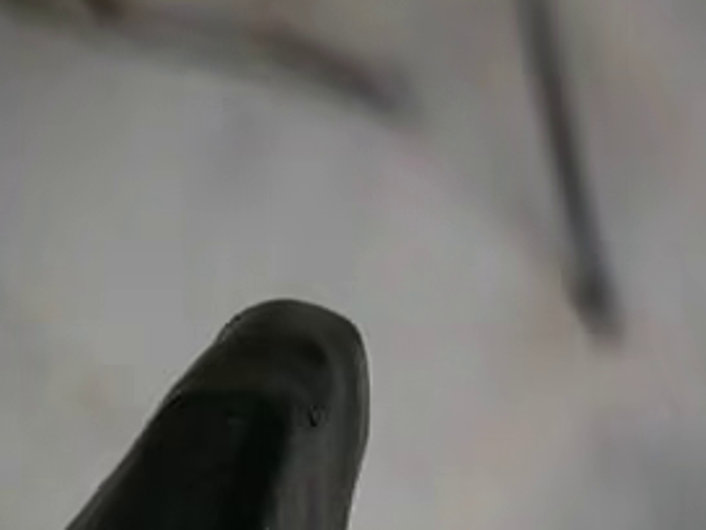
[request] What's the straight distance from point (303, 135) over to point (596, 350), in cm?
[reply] Around 28.6 cm.
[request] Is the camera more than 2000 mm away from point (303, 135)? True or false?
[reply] False.
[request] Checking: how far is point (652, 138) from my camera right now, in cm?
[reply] Around 77.7 cm.
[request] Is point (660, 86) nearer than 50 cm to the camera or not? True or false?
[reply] False.
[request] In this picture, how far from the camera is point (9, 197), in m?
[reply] Around 0.904 m.
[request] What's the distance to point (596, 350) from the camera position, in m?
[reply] Around 0.717 m.
